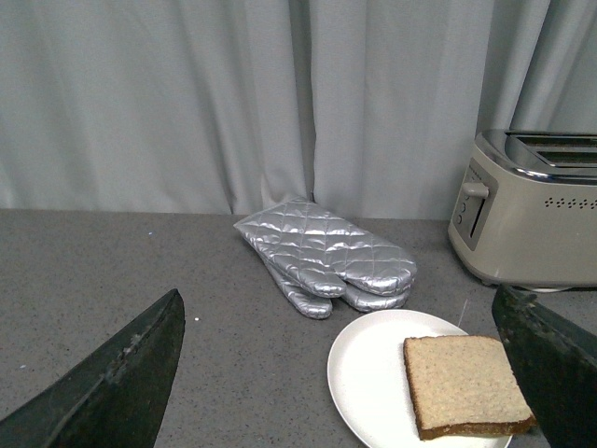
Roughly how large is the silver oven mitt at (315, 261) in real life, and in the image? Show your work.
Physical size ≈ 27.7 cm
Edge pixels: (238, 222), (400, 305)
Size in the image = √((400 − 238)² + (305 − 222)²) = 182 px
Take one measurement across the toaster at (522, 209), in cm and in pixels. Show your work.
Physical size ≈ 22.6 cm
Edge pixels: (522, 132), (522, 287)
Size in the image = 287 − 132 = 155 px
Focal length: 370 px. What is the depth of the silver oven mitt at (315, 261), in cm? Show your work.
Distance from the camera = focal length × physical size / size in the image = 370 × 27.7 / 182 = 56.3 cm
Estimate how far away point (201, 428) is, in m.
0.350
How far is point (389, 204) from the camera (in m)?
0.682
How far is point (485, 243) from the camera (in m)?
0.503
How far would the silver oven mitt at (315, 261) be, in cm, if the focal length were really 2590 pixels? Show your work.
Distance from the camera = focal length × physical size / size in the image = 2590 × 27.7 / 182 = 394.2 cm
